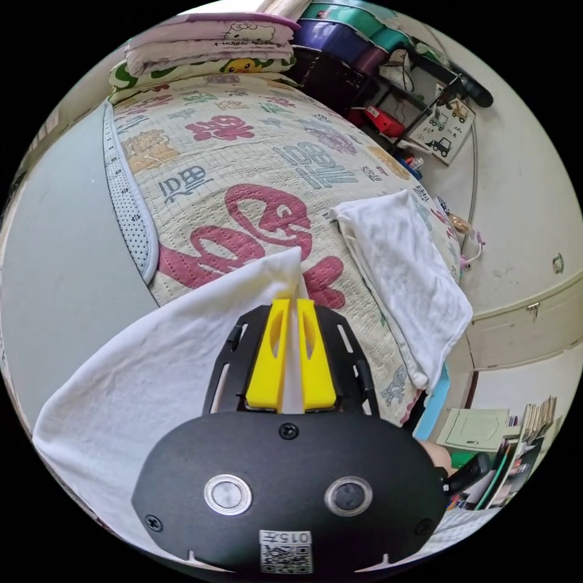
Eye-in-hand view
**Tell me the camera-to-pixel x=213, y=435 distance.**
approx. 4cm

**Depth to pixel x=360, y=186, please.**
approx. 38cm

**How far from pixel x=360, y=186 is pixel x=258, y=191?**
approx. 29cm

